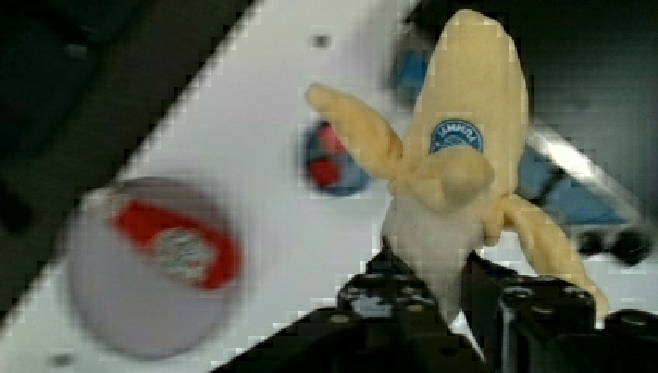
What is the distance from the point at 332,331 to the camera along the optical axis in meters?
0.104

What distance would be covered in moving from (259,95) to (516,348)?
1.771 ft

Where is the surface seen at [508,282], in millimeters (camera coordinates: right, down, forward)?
(48, 28, 135)

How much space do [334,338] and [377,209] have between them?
20.55 inches

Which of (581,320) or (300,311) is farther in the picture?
(300,311)

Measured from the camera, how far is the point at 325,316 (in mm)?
110

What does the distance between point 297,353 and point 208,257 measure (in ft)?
1.664

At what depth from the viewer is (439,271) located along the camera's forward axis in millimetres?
162

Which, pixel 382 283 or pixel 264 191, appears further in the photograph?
pixel 264 191

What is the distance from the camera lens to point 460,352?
8.7 centimetres

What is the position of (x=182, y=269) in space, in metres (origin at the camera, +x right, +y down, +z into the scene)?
(-0.183, 0.105, 0.571)

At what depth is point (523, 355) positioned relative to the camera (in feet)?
0.371

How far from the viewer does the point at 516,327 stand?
118mm

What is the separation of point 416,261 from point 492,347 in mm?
41

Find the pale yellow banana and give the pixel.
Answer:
(457,146)

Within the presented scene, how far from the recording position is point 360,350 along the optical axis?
0.351 ft

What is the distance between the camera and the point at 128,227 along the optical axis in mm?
563
